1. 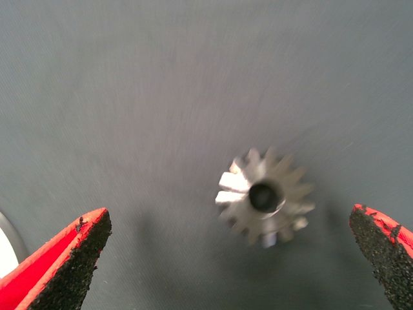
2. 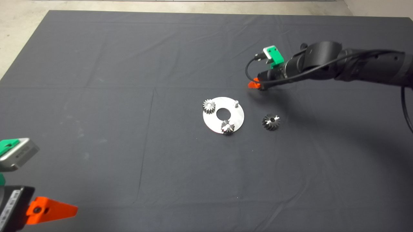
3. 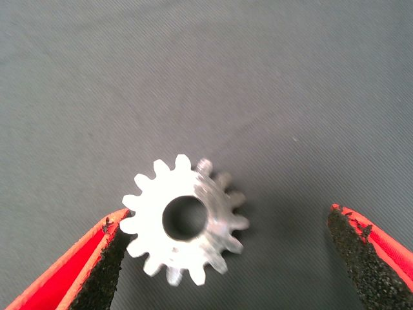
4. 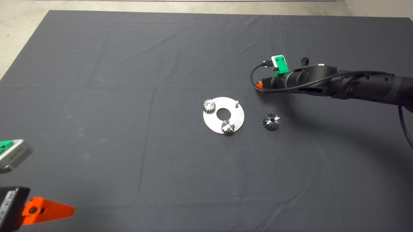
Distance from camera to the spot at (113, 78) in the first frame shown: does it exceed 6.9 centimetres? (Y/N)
Y.

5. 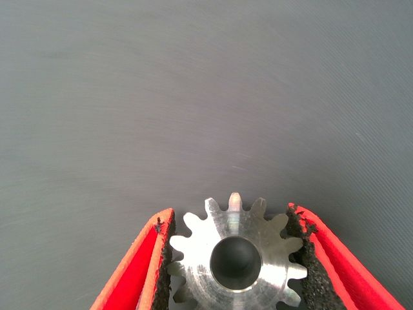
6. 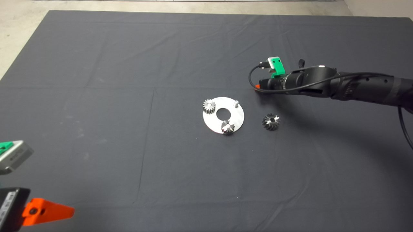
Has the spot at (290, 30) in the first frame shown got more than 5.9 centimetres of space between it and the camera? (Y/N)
Y.

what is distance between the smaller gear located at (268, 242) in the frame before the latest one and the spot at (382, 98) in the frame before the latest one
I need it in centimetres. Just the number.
8.4

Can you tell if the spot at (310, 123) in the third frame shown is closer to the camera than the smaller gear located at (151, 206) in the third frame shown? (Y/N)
N.

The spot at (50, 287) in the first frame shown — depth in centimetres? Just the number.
6.1

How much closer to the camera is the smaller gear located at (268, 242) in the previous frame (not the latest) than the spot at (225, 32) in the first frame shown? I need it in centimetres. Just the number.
5.4

